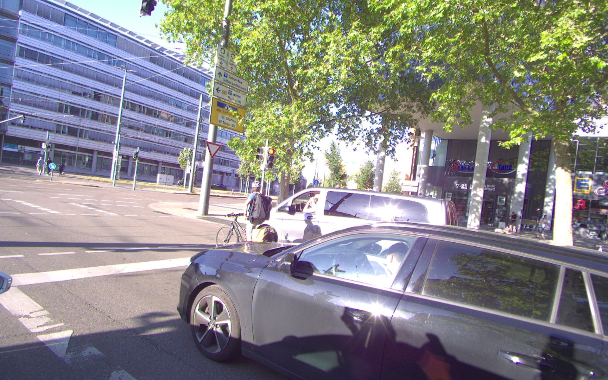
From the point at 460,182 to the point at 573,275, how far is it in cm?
3584

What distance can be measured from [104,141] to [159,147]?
1021 centimetres

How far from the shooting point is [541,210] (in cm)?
3289

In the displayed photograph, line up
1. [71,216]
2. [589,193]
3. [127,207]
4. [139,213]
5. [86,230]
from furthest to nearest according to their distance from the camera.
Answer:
1. [589,193]
2. [127,207]
3. [139,213]
4. [71,216]
5. [86,230]

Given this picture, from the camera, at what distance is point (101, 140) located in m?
54.6

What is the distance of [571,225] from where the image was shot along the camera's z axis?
1113 centimetres

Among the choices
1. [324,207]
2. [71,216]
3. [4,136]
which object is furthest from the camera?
[4,136]

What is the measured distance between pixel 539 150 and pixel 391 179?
2230 centimetres

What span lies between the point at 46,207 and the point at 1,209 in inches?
67.5

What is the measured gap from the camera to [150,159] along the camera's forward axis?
6221cm

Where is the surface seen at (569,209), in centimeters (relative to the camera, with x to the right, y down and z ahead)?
(946, 39, 1117)

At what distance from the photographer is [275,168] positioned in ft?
51.5

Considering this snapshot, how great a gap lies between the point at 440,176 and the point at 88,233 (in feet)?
125

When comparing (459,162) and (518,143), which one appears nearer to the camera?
(518,143)

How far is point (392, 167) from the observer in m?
54.2

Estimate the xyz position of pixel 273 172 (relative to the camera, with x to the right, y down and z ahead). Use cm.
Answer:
(-164, -127, 1592)

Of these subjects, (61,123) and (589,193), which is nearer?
(589,193)

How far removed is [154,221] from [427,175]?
101 ft

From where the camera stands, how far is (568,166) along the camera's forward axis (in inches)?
446

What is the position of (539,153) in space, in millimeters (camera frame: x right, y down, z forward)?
(24871, -4612, 33168)

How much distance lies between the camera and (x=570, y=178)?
11270 mm

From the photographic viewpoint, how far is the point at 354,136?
58.9 ft

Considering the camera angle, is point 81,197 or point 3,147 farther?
point 3,147
